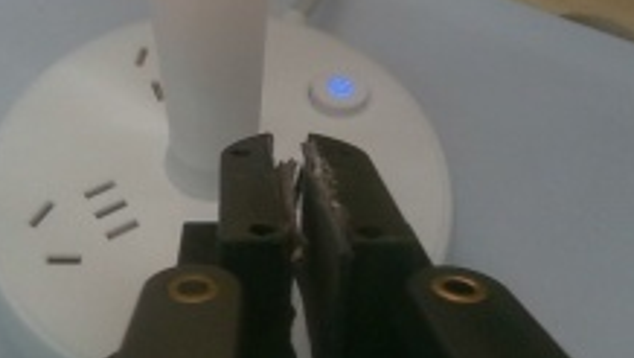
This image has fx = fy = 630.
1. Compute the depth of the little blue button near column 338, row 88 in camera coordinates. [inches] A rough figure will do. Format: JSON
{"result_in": 7}
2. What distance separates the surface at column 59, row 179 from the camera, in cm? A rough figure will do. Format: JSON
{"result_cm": 14}
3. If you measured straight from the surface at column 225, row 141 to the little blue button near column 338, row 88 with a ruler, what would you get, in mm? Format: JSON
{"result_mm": 54}
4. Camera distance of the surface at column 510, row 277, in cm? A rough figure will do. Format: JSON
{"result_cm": 18}
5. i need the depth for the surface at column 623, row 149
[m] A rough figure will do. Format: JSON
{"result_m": 0.21}
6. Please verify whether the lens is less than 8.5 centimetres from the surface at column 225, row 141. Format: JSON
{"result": false}
